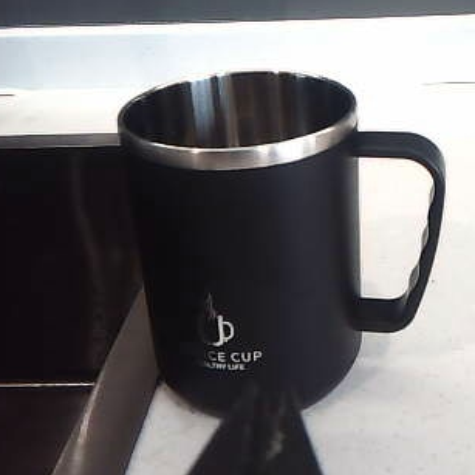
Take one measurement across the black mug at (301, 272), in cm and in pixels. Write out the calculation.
Actual span ≈ 12.5 cm
Endpoints: (269, 72), (322, 397)
Span in the image = √((322 − 269)² + (397 − 72)²) = 329 px
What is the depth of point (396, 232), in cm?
38.2
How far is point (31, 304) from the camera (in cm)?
43.9
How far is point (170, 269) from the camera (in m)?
0.235
